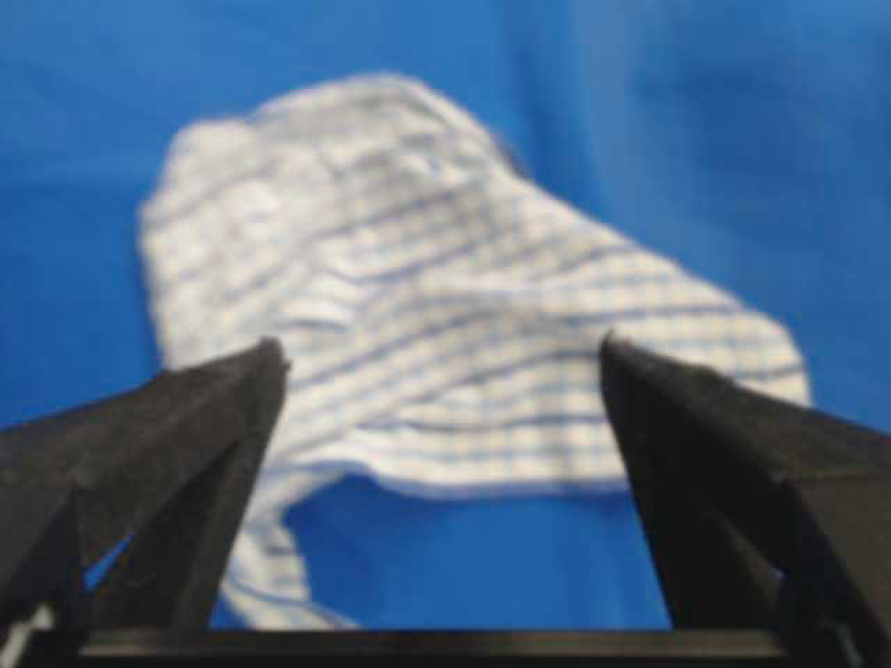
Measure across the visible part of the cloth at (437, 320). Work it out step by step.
True size ≈ 20.6 cm
Edge pixels: (324, 85), (521, 492)
Size in the image = √((521 − 324)² + (492 − 85)²) = 452 px
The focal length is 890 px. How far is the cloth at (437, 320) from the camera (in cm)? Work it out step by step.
Depth = focal length × true size / size in the image = 890 × 20.6 / 452 = 40.6 cm
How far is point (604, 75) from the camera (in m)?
0.435
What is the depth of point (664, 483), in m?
0.137
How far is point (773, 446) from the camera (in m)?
0.102
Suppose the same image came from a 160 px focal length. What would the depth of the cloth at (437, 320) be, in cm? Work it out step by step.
Depth = focal length × true size / size in the image = 160 × 20.6 / 452 = 7.3 cm
